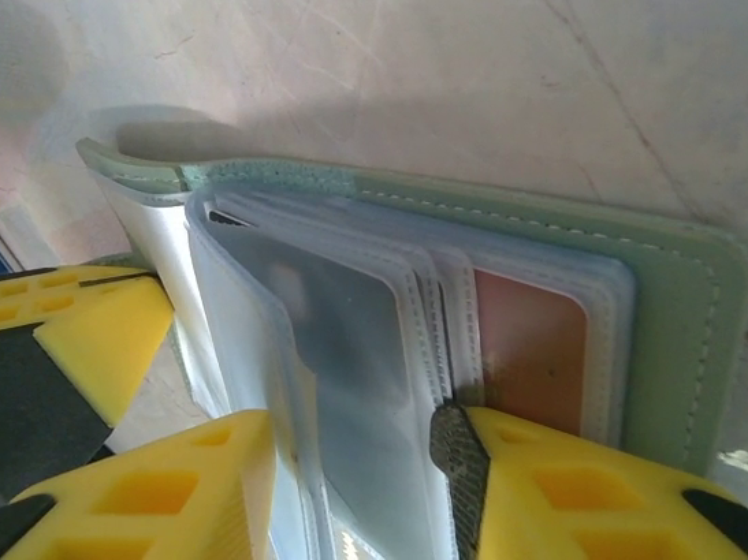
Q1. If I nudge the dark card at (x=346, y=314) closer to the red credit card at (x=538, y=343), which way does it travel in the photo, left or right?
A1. Right.

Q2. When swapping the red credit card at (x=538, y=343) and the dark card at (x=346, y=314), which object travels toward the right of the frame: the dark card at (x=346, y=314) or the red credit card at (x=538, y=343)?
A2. The dark card.

